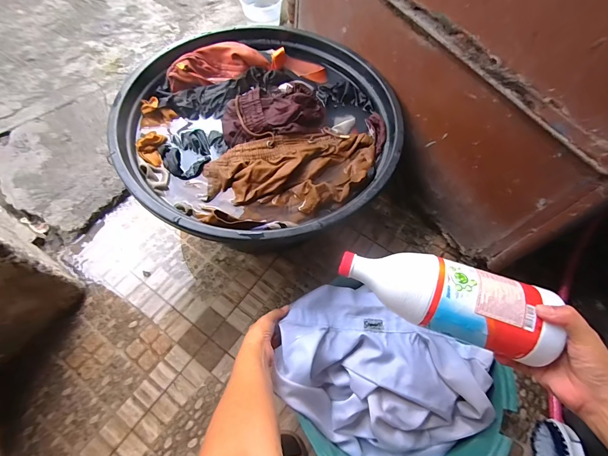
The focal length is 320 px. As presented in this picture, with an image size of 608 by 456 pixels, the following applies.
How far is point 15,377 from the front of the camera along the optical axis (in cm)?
61.5

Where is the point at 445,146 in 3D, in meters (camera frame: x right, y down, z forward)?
(0.285, -0.165, 0.635)

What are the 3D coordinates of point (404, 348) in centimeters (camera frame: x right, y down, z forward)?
(17.9, 21.5, 56.0)

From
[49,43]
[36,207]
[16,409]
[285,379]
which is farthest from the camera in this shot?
[49,43]

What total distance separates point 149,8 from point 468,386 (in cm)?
150.9

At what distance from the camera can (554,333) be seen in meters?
0.33

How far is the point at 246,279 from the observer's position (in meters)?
0.72

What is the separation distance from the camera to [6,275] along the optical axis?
50.8cm

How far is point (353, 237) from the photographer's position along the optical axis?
789 millimetres

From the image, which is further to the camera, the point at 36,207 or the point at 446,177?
the point at 36,207

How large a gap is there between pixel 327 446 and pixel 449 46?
2.272 feet

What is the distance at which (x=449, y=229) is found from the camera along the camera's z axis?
73.5cm

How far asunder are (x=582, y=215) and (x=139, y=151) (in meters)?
0.74

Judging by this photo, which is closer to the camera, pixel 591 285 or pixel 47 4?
pixel 591 285

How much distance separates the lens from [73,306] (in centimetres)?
65.3

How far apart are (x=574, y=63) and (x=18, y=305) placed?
3.027 ft

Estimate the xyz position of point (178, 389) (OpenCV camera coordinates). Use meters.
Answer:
(-0.244, 0.315, 0.613)

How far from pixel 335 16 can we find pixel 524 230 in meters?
0.63

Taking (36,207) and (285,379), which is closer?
(285,379)

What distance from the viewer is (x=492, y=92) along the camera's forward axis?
499 millimetres

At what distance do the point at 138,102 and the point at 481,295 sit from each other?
69.7 centimetres

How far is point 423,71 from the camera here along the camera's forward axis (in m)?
0.61

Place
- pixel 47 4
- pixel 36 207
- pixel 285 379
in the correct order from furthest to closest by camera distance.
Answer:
pixel 47 4, pixel 36 207, pixel 285 379
